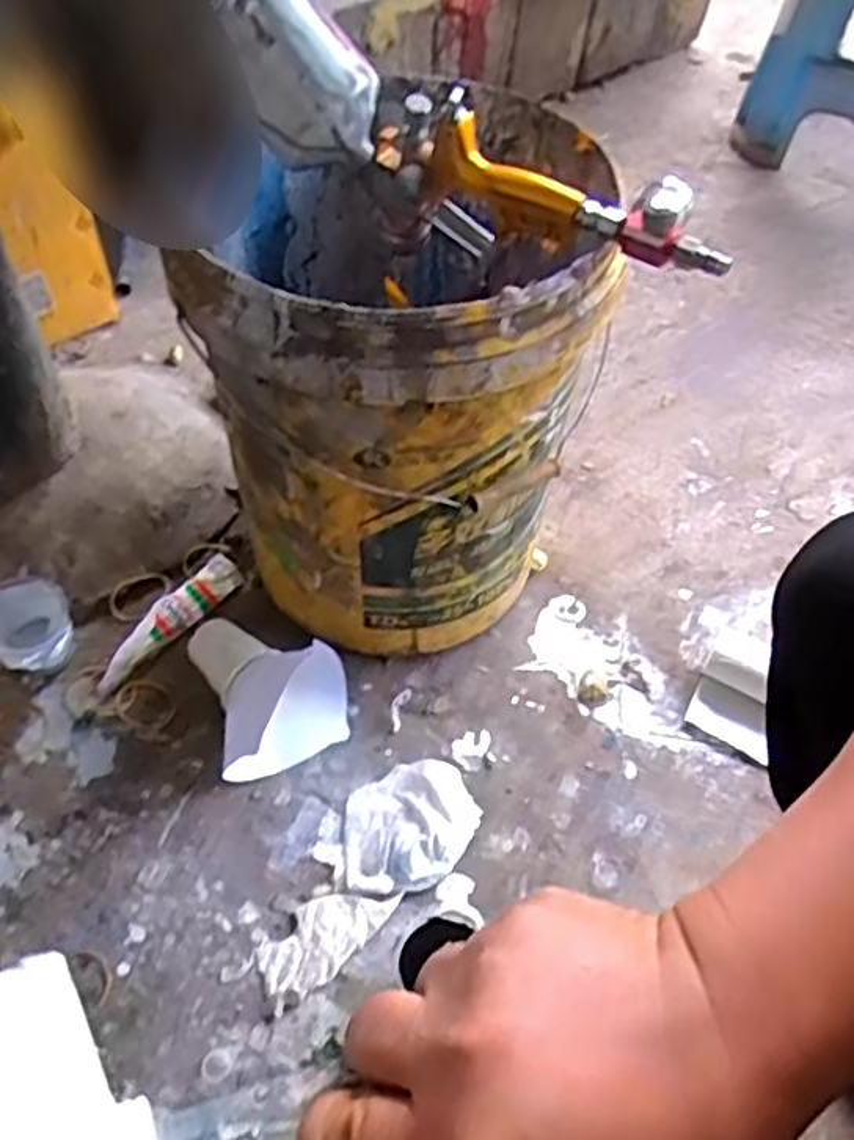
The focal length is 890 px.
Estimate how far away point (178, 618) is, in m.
0.81
